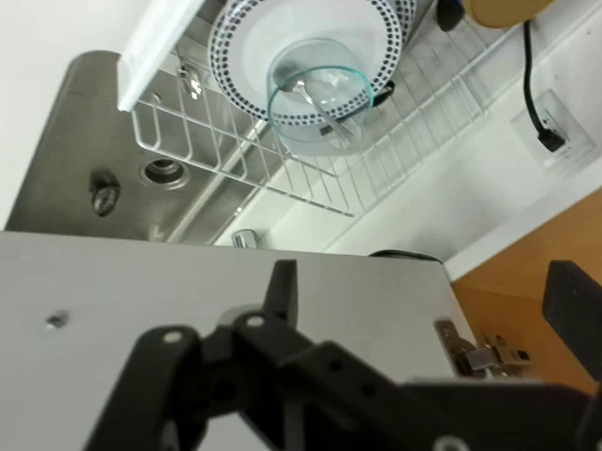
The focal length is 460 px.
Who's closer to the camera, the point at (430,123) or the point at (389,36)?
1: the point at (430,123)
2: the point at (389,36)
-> 2
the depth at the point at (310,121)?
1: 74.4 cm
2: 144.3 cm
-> 1
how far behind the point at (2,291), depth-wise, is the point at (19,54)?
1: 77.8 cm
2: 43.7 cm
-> 2
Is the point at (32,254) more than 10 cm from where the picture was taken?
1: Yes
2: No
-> 1
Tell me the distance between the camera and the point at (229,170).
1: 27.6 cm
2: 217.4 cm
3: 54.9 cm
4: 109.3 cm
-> 4
